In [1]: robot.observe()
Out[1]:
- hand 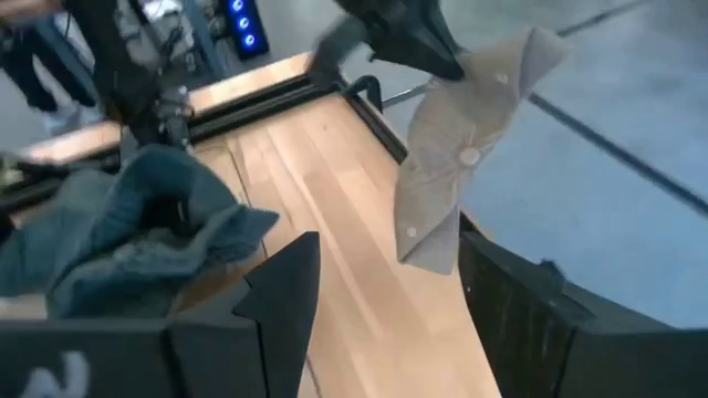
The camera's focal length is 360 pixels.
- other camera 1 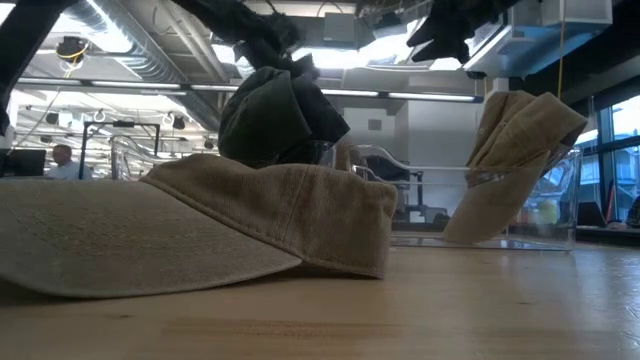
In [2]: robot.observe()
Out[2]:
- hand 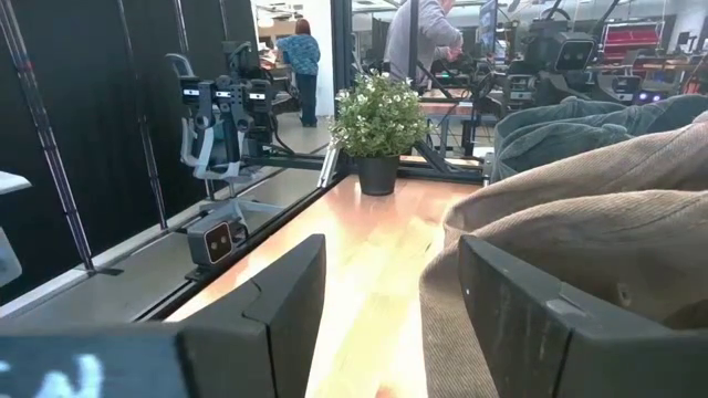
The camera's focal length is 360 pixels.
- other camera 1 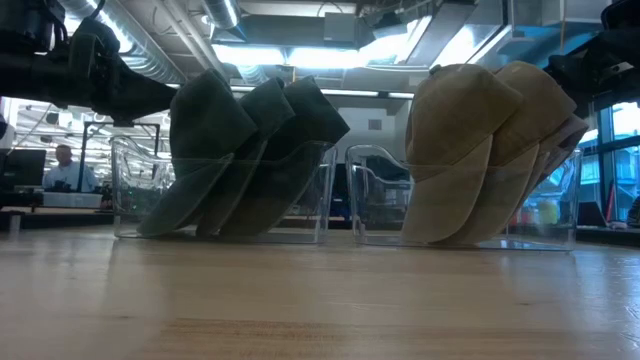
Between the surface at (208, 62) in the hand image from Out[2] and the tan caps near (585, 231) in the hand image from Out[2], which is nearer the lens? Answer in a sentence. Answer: The tan caps near (585, 231) in the hand image from Out[2] is closest.
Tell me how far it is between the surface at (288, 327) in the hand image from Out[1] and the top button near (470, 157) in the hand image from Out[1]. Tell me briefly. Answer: About 250 mm apart.
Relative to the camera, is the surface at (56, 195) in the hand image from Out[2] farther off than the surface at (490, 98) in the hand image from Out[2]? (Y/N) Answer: Y
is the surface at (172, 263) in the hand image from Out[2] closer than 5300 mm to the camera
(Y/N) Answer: Y
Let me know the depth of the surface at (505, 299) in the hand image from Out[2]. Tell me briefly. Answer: Roughly 79 mm from the viewpoint.
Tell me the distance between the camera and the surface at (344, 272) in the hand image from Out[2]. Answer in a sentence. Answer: It's roughly 446 mm from the lens.
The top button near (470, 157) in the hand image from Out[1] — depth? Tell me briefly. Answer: 298 mm or so.
